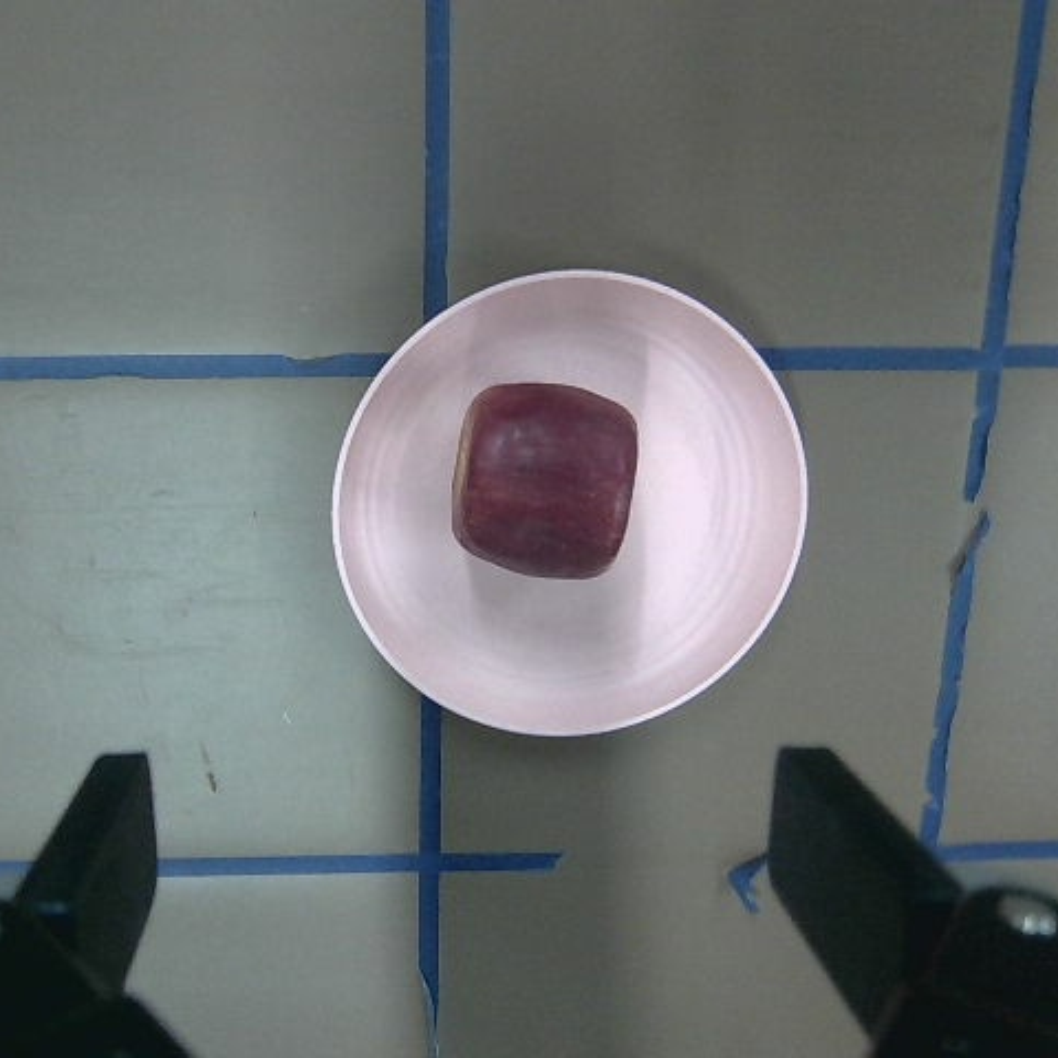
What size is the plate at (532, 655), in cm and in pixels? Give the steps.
Actual size ≈ 19.4 cm
Edge pixels: (333, 503), (805, 503)
Size in the image = 805 − 333 = 472 px
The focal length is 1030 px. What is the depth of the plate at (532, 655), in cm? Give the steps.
Depth = focal length × actual size / size in the image = 1030 × 19.4 / 472 = 42.3 cm
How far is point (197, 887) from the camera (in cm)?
49.0
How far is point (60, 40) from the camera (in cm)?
40.4
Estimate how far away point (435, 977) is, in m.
0.50
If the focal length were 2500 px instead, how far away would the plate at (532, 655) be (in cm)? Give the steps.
Depth = focal length × actual size / size in the image = 2500 × 19.4 / 472 = 102.8 cm
